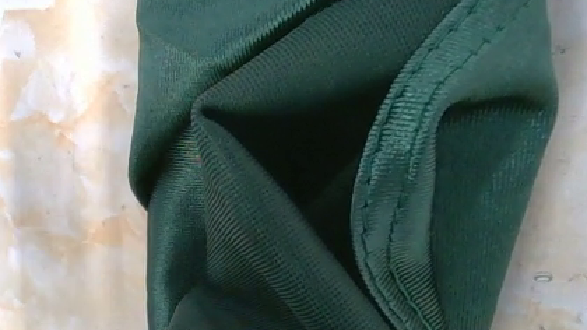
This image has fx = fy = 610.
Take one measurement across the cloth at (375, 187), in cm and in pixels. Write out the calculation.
Physical size ≈ 8.2 cm
Endpoints: (130, 178), (528, 194)
Apparent size = √((528 − 130)² + (194 − 178)²) = 398 px
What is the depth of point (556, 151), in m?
0.101
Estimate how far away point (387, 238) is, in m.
0.106
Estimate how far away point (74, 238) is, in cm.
17.3
